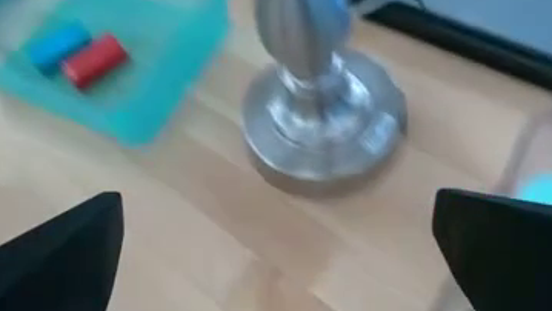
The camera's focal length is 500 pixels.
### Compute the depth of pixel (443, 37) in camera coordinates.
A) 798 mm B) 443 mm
B) 443 mm

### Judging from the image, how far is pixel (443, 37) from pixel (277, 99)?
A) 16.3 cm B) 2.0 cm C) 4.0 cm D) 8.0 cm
A) 16.3 cm

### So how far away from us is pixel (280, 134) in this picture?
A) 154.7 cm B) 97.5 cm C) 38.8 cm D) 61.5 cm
C) 38.8 cm

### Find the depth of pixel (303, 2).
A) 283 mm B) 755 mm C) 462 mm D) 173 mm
A) 283 mm

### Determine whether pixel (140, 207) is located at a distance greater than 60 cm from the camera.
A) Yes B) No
B) No

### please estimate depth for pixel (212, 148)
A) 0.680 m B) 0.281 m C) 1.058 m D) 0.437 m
D) 0.437 m

